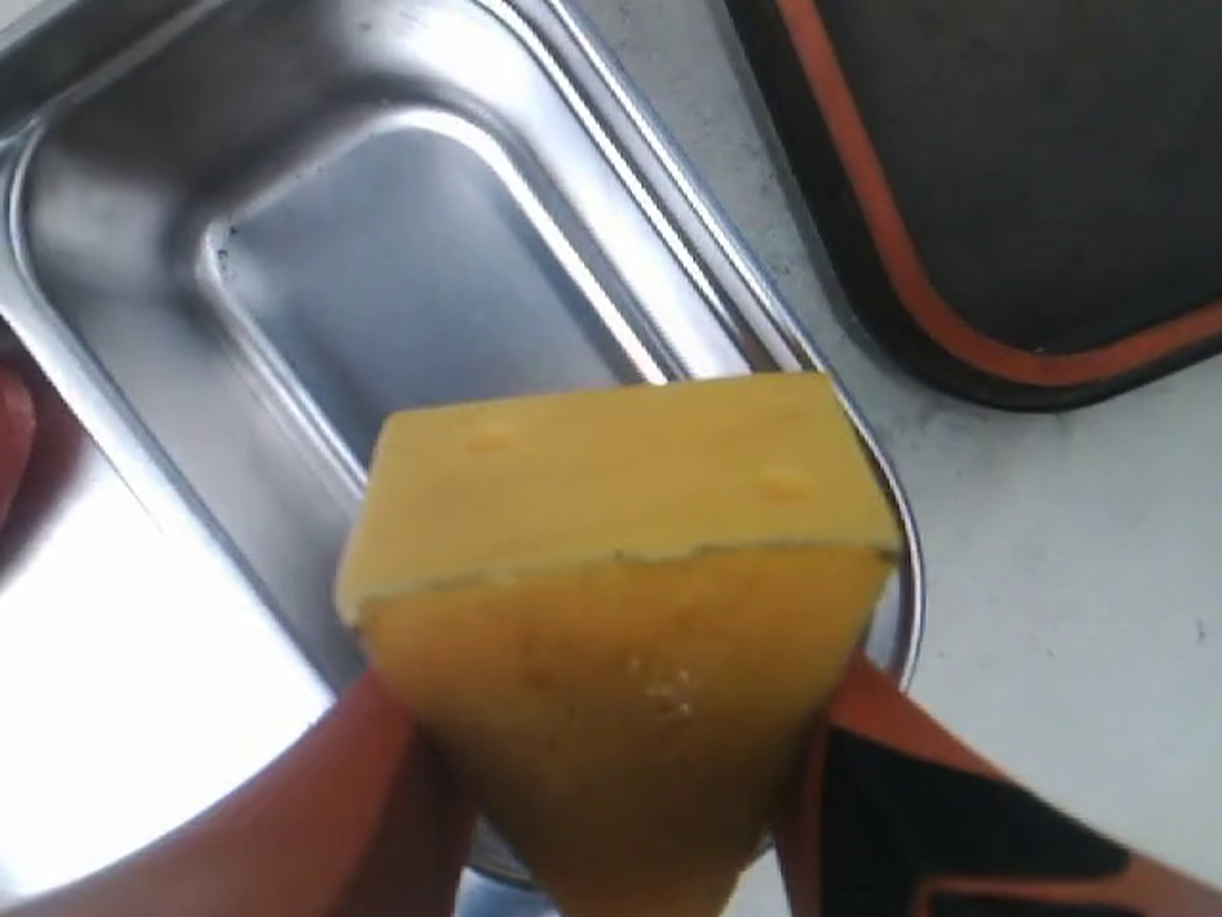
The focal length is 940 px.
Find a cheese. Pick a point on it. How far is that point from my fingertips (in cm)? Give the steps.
Where the fingertips would meet: pixel (621, 666), depth: about 12.0 cm
Cheese: pixel (631, 554), depth: about 7.8 cm
Ahead = object depth - fingertip depth = 7.8 - 12.0 = -4.2 cm
Right of the fingertips: about 0.0 cm
Down from the fingertips: about -2.0 cm
Total distance = sqrt(ahead^2 + right^2 + down^2) = sqrt((-4.2)^2 + 0.0^2 + (-2.0)^2) = 4.7 cm
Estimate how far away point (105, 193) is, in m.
0.154
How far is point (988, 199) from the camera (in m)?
0.195
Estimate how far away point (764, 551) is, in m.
0.078
